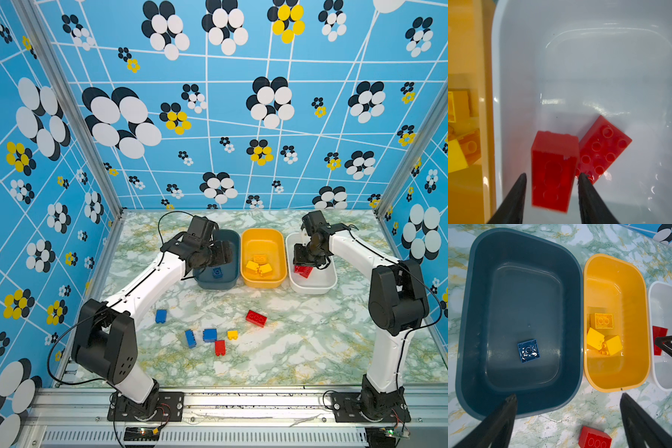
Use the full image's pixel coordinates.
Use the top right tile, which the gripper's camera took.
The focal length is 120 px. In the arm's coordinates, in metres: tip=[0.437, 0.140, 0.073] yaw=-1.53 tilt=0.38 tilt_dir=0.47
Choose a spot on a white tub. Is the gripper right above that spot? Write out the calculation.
White tub: pixel (614, 58)
Spot straight below the gripper: (549, 180)
Gap right in the image ≈ 0.057 m
Gap up in the image ≈ 0.094 m
Image right, in the arm's axes = (cos(yaw), sin(yaw)) = (cos(-1.53), sin(-1.53)) = (0.041, -0.999)
Image up, in the arm's axes = (-sin(yaw), cos(yaw)) = (0.999, 0.041)
Move = gap right * image right + gap up * image up = 0.057 * (0.041, -0.999) + 0.094 * (0.999, 0.041) = (0.096, -0.053) m
Target = tip + move = (0.437, 0.140) + (0.096, -0.053) = (0.533, 0.087) m
Distance to move = sqrt(0.096^2 + (-0.053)^2) = 0.110 m
Lined up (within 0.02 m)? 0.110 >= 0.02, so no
